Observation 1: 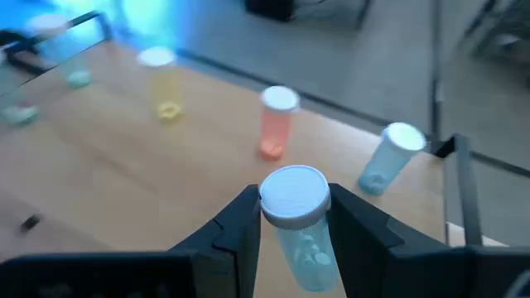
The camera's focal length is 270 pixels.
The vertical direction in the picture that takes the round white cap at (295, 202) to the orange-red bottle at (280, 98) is up.
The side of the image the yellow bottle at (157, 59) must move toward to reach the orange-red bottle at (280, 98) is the right.
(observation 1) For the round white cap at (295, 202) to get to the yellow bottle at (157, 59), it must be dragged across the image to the left.
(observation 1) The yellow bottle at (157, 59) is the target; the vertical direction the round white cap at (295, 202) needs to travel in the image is up.
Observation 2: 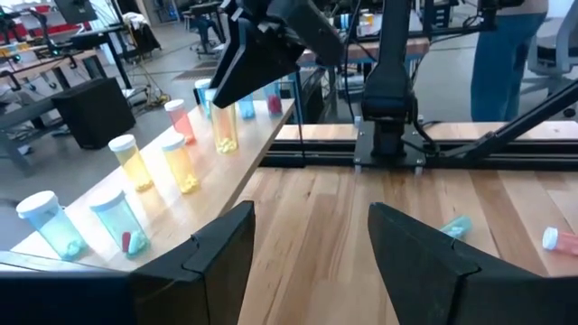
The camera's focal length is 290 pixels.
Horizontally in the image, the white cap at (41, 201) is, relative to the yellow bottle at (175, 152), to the left.
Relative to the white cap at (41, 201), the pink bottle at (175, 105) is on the right in the image.
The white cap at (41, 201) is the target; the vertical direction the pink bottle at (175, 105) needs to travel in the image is down.
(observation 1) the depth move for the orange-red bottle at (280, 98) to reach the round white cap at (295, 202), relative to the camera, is closer
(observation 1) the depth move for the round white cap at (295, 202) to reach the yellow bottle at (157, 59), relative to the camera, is farther
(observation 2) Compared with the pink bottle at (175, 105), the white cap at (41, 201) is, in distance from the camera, closer.
